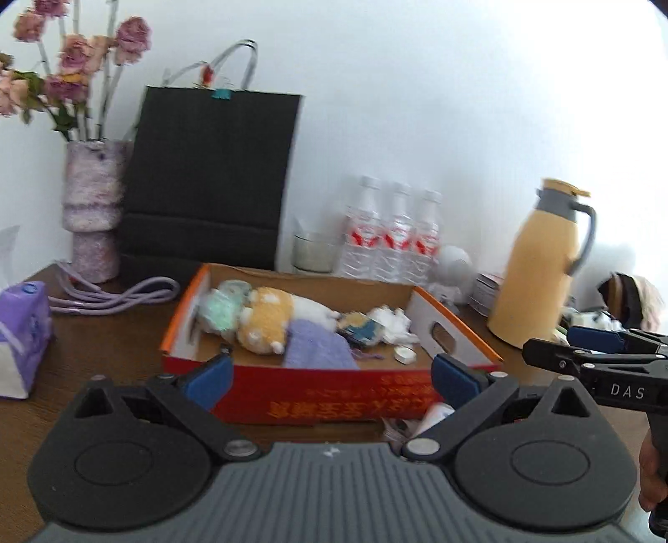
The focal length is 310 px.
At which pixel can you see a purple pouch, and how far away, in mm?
[317, 351], 348 mm

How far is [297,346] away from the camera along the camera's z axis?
13.76 inches

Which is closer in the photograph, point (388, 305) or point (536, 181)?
point (388, 305)

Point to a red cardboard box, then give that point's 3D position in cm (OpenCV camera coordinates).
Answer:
(326, 396), at (-0.5, 9.7, 24.7)

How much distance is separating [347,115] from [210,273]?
1.177 feet

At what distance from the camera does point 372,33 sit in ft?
1.48

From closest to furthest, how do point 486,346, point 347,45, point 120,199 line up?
point 486,346, point 120,199, point 347,45

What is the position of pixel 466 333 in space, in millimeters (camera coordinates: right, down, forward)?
(165, 66, 357)

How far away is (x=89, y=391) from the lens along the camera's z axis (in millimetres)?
72

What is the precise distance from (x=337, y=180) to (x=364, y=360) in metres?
0.33

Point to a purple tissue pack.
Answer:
(23, 329)

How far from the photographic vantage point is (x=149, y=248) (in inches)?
16.36

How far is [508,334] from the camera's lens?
1.631 ft

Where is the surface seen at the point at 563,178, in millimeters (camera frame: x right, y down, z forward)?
(616, -269, 632)

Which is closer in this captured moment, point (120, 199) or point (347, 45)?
point (120, 199)

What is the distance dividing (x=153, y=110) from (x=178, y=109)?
0.139 feet

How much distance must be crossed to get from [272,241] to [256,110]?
192mm

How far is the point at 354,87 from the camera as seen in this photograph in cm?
48.8

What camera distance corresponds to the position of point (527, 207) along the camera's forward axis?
2.092ft

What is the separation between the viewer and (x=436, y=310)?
43.1 cm
